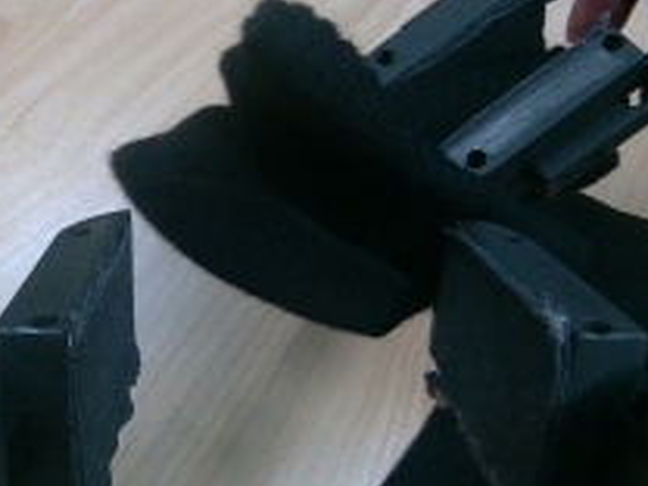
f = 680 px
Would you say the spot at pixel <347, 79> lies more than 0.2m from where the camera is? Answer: No.
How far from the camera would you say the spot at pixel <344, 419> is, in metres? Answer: 0.211
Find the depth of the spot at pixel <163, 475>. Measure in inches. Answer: 7.2
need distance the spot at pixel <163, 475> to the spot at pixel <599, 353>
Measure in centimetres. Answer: 14.0
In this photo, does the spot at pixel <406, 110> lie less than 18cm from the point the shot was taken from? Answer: Yes.
